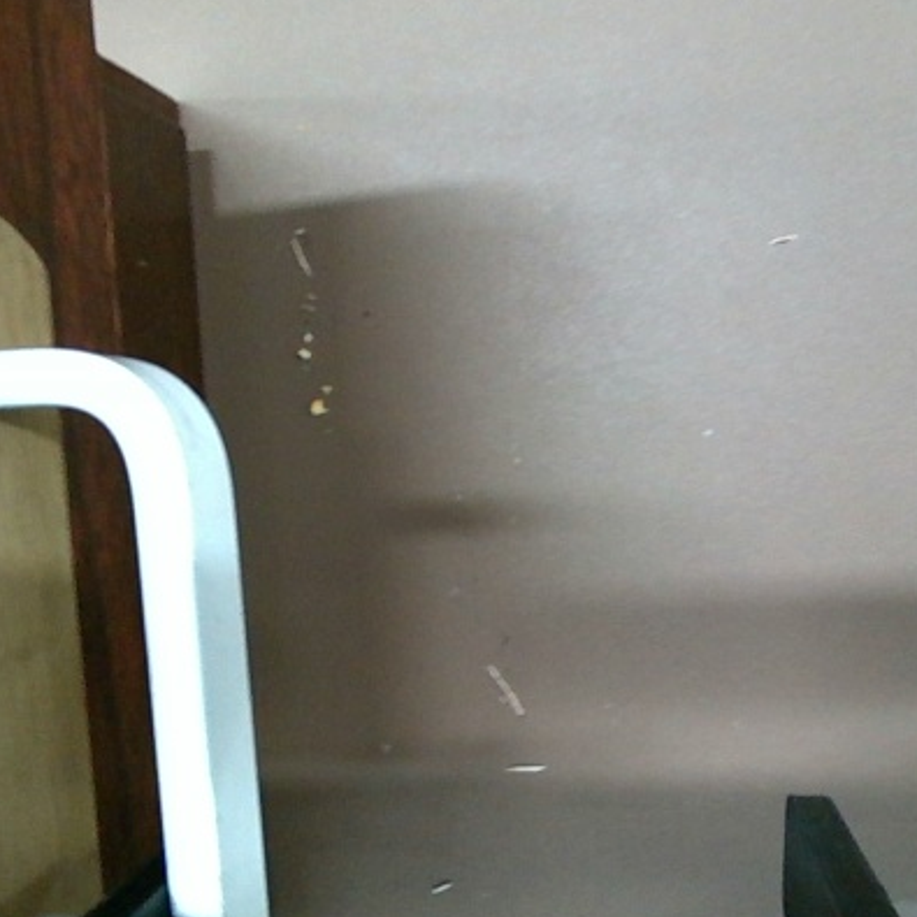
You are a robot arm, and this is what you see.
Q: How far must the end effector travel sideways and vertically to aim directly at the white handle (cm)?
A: left 4.4 cm, up 7.3 cm
